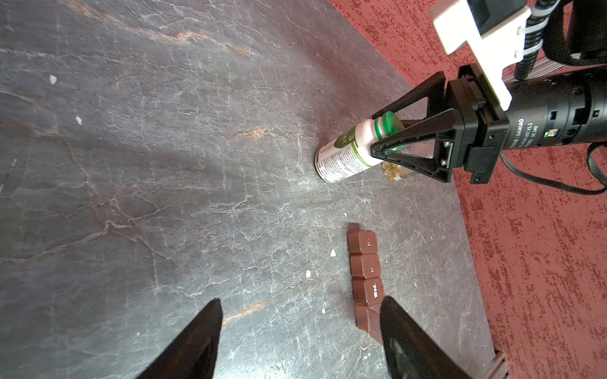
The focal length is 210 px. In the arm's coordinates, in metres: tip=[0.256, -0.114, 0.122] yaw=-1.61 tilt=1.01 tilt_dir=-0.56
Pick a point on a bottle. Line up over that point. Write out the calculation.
Bottle: pixel (344, 158)
Spot straight below the gripper: (212, 294)
Error right in the image ~ 0.120 m
Error up in the image ~ 0.137 m
Image right, in the arm's axes = (cos(yaw), sin(yaw)) = (cos(-1.61), sin(-1.61)) = (-0.039, -0.999)
Image up, in the arm's axes = (-sin(yaw), cos(yaw)) = (0.999, -0.039)
Move = error right * image right + error up * image up = 0.120 * (-0.039, -0.999) + 0.137 * (0.999, -0.039) = (0.132, -0.125) m
Target = tip + move = (0.256, -0.114) + (0.132, -0.125) = (0.388, -0.239) m
Distance to move = sqrt(0.132**2 + (-0.125)**2) = 0.182 m
Lined up before the move (within 0.02 m)? 0.182 >= 0.02, so no
